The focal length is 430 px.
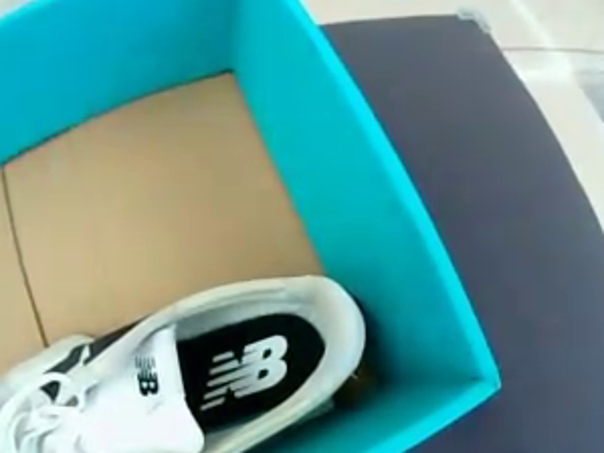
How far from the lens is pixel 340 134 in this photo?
0.221 m

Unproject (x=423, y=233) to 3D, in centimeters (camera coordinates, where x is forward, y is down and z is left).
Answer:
(18.2, 0.2, -5.3)

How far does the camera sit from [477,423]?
0.290 metres

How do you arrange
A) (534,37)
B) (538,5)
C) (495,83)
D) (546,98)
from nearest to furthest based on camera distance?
(495,83) → (546,98) → (534,37) → (538,5)

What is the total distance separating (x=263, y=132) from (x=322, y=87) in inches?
4.79

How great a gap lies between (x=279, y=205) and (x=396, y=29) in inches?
10.07

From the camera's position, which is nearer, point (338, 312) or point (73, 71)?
point (338, 312)

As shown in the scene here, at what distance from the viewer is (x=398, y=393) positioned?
0.219 meters

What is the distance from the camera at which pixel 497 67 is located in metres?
0.439

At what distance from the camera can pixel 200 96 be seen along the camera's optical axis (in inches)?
13.43

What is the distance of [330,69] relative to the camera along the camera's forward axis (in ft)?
0.673

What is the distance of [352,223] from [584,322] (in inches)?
10.98

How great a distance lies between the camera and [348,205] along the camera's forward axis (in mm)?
239

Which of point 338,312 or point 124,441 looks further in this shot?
point 338,312

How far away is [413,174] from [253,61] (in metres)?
0.163

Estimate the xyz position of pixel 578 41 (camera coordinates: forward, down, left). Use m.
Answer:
(1.812, -1.113, -1.426)

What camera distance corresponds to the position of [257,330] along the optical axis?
0.239 metres

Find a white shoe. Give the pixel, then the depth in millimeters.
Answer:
(168,389), 162 millimeters
